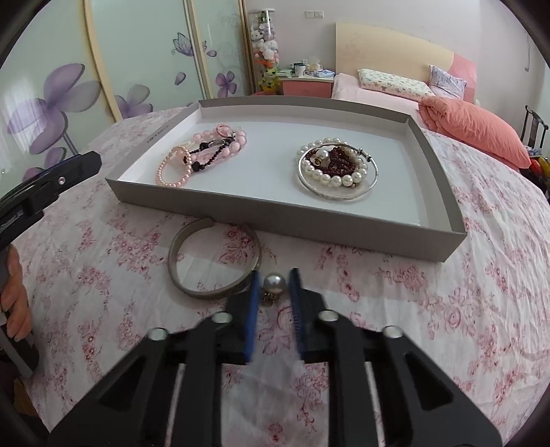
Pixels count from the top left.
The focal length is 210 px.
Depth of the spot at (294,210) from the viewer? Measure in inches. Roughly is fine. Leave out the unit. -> 5
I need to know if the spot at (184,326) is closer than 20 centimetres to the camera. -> Yes.
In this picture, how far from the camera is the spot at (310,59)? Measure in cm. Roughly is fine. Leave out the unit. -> 160
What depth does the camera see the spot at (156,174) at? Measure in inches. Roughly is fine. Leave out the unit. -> 8
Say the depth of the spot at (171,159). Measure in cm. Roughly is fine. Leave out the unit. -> 24
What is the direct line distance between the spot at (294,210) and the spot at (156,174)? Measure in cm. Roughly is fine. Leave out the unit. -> 18
